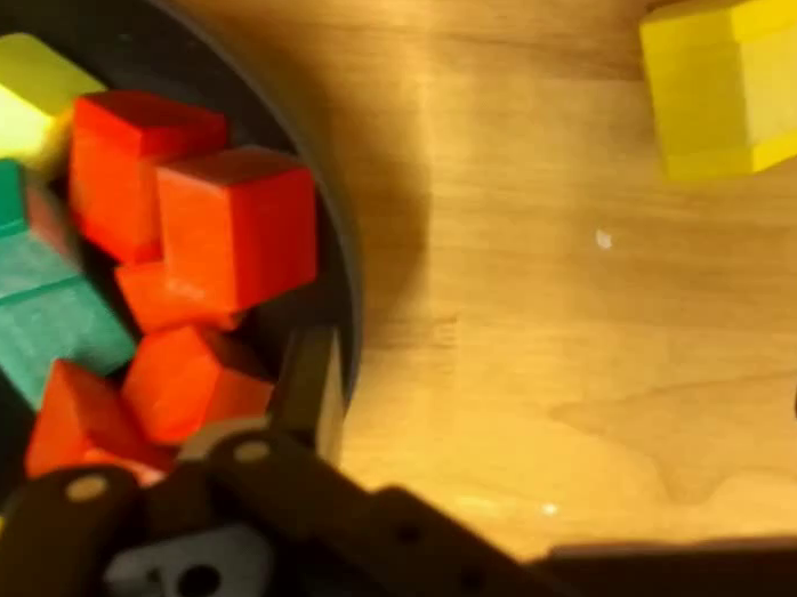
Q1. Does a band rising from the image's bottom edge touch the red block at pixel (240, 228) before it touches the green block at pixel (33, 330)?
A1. No

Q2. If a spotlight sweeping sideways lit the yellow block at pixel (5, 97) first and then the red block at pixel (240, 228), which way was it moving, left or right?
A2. Right

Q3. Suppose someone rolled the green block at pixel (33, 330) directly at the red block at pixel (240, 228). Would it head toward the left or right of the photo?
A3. Right

